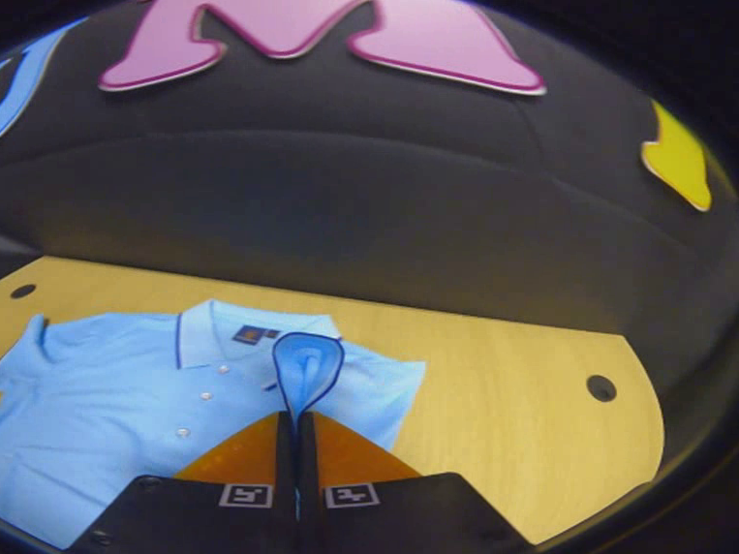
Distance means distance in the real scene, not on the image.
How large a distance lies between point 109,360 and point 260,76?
33.7 centimetres

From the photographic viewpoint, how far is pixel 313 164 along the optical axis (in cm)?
28.8

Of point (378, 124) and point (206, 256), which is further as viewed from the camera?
point (206, 256)

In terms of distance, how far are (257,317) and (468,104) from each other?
330 millimetres

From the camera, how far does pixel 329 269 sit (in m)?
0.393

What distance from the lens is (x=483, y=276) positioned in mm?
371

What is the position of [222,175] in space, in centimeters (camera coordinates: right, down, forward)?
(-14.7, -12.8, 29.9)

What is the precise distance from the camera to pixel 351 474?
8.1cm

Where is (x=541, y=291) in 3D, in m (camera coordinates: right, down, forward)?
(0.228, 0.012, 0.374)

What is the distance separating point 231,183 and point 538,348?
0.426 m

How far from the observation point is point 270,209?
1.097 ft

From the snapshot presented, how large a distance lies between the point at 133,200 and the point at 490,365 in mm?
494

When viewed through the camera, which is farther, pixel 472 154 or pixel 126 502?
pixel 472 154

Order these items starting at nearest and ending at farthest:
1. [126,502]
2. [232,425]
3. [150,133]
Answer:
[126,502], [232,425], [150,133]

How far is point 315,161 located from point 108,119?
0.805ft

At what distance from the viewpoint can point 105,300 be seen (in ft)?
1.107

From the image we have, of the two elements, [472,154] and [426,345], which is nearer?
[472,154]

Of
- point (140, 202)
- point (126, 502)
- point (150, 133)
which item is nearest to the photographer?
point (126, 502)

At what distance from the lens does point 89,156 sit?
261mm

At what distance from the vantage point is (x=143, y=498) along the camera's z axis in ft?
0.145

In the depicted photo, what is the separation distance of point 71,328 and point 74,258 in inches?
12.59

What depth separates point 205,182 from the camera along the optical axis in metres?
0.307

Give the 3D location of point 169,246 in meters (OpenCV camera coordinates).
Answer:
(-0.278, -0.059, 0.390)
